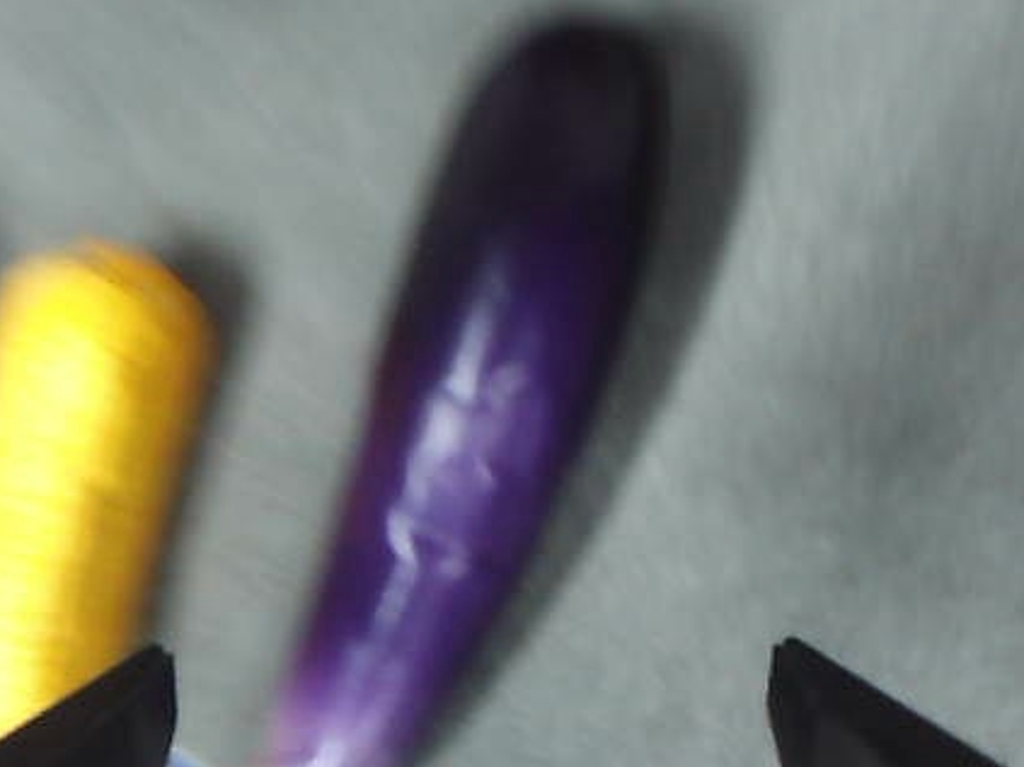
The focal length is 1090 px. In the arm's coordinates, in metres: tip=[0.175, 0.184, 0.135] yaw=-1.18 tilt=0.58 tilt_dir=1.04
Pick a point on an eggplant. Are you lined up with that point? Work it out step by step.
Eggplant: pixel (478, 446)
Going straight down, the gripper lands at: (673, 598)
Error right in the image ≈ -0.030 m
Error up in the image ≈ 0.031 m
Image right, in the arm's axes = (cos(yaw), sin(yaw)) = (cos(-1.18), sin(-1.18)) = (0.381, -0.925)
Image up, in the arm's axes = (-sin(yaw), cos(yaw)) = (0.925, 0.381)
Move = error right × image right + error up × image up = -0.030 × (0.381, -0.925) + 0.031 × (0.925, 0.381) = (0.017, 0.040) m
Goal = tip + move = (0.175, 0.184) + (0.017, 0.040) = (0.192, 0.224) m
Length of the move = √(0.017² + 0.040²) = 0.043 m
Lined up (within 0.02 m)? 0.043 ≥ 0.02, so no
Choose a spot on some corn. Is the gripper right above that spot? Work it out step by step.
Corn: pixel (68, 477)
Going straight down, the gripper lands at: (673, 598)
Error right in the image ≈ -0.124 m
Error up in the image ≈ 0.024 m
Image right, in the arm's axes = (cos(yaw), sin(yaw)) = (cos(-1.18), sin(-1.18)) = (0.381, -0.925)
Image up, in the arm's axes = (-sin(yaw), cos(yaw)) = (0.925, 0.381)
Move = error right × image right + error up × image up = -0.124 × (0.381, -0.925) + 0.024 × (0.925, 0.381) = (-0.025, 0.124) m
Goal = tip + move = (0.175, 0.184) + (-0.025, 0.124) = (0.150, 0.308) m
Length of the move = √((-0.025)² + 0.124²) = 0.126 m
Lined up (within 0.02 m)? 0.126 ≥ 0.02, so no
